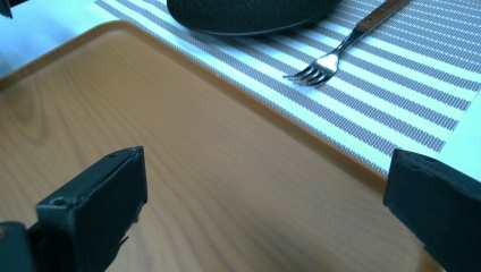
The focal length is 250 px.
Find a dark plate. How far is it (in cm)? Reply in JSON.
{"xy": [218, 17], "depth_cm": 27.5}
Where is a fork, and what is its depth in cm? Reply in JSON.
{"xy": [318, 73], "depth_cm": 21.9}
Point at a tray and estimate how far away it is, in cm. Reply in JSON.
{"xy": [264, 204], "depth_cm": 15.6}
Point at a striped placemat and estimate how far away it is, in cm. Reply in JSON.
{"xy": [391, 104], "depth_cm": 19.2}
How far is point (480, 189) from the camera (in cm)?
6.3
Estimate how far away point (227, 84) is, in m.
0.211
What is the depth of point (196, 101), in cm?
21.5
